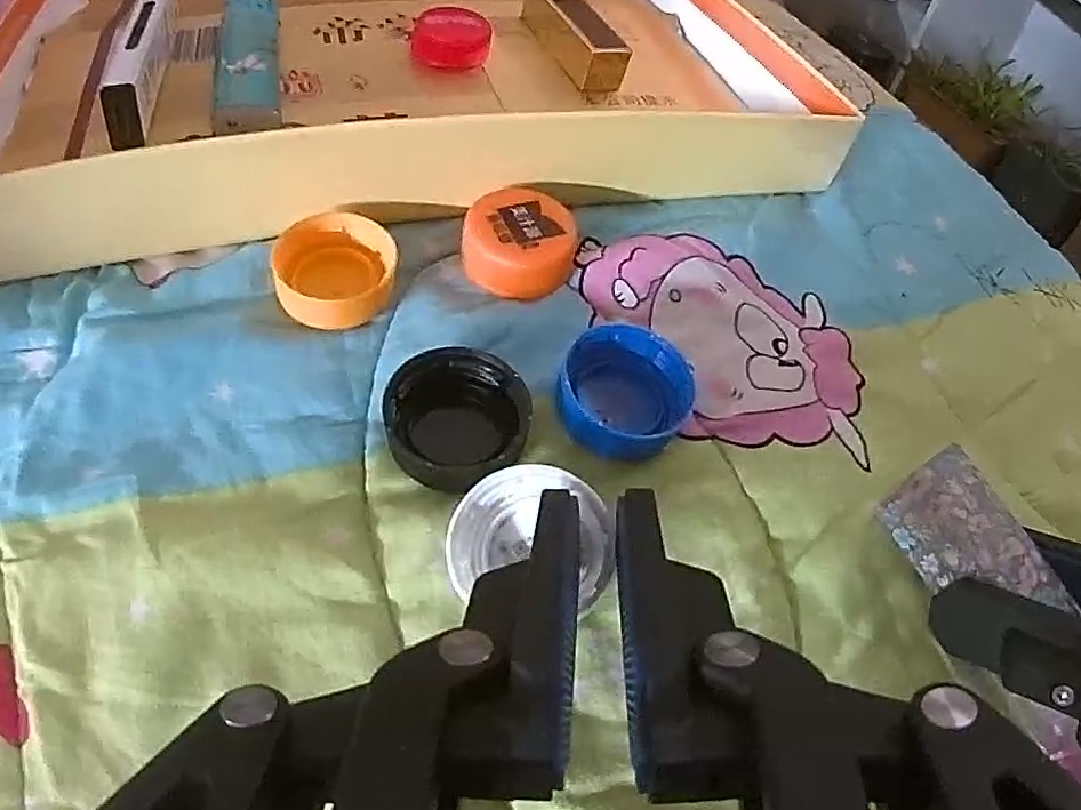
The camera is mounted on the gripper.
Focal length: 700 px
Measuring x from the photo's centre, increasing to the left, is the white-and-black box at (138,77)'s horizontal error positive or negative?
Answer: Positive.
Would it be accurate to say the red cap at (450,37) is farther from the camera than the blue cap at (624,394)?
Answer: Yes.
Which side of the frame, left or right, would you cut away to lose the blue cap at (624,394) while keeping the red cap at (450,37)?
Answer: Right.
If pixel size alone were used to judge real size, would that method underestimate or overestimate the red cap at (450,37) relative to the blue cap at (624,394)?
Answer: Underestimate.
If this photo were rotated a quarter turn clockwise, which part would the white-and-black box at (138,77) end up in, bottom or top?
Answer: Top.
